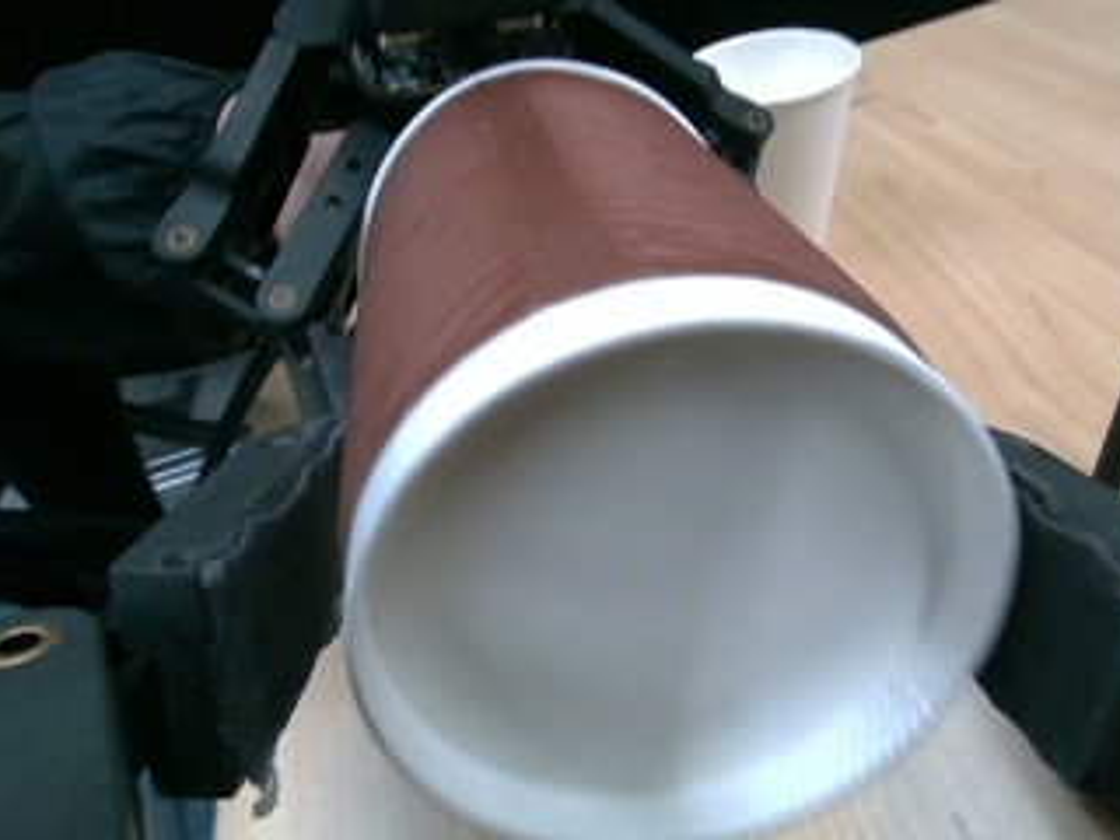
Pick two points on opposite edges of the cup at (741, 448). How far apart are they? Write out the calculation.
Physical size ≈ 6.0 cm
Opposite edges: (348, 448), (992, 448)
Size in the image = 992 − 348 = 644 px
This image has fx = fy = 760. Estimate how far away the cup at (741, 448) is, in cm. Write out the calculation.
Depth = focal length × physical size / size in the image = 760 × 6.0 / 644 = 7.1 cm
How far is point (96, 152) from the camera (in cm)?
24.9
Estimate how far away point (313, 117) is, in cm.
16.1
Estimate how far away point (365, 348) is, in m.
0.091
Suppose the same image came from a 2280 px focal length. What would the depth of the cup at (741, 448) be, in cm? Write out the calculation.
Depth = focal length × physical size / size in the image = 2280 × 6.0 / 644 = 21.2 cm
